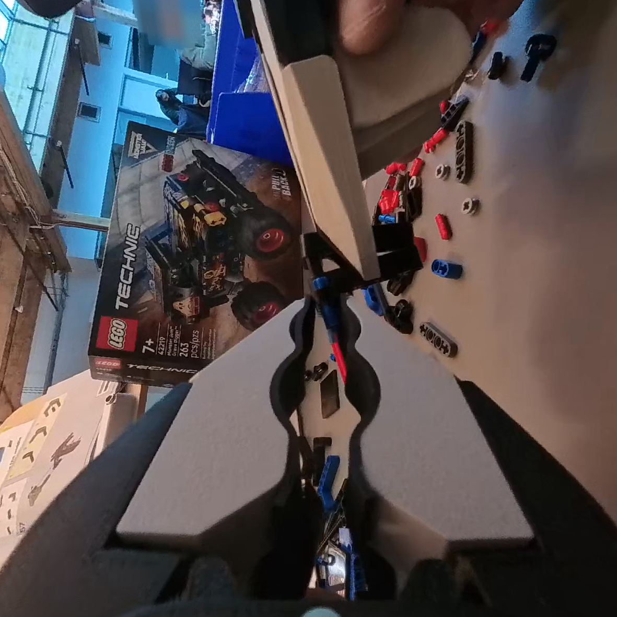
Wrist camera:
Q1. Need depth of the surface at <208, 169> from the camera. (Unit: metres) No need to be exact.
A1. About 0.47 metres from the camera.

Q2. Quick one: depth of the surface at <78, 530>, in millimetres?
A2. I'd say 64 millimetres.

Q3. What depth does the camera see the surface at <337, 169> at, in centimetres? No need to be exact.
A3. 13 centimetres or so.

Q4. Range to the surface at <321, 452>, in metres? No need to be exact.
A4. It's about 0.34 metres away.

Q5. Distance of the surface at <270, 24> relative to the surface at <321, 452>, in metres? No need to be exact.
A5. roughly 0.29 metres

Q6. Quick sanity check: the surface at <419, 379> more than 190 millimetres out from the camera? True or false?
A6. false

